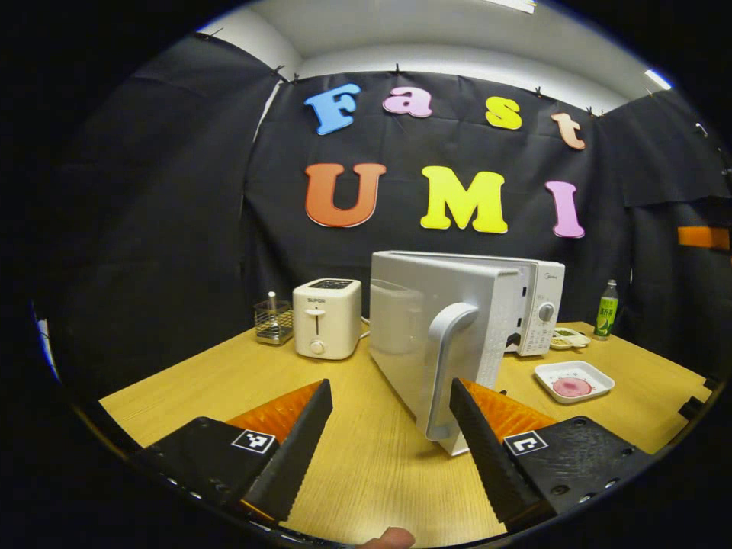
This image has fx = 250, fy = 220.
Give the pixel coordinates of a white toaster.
(326, 316)
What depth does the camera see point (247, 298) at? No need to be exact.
902 mm
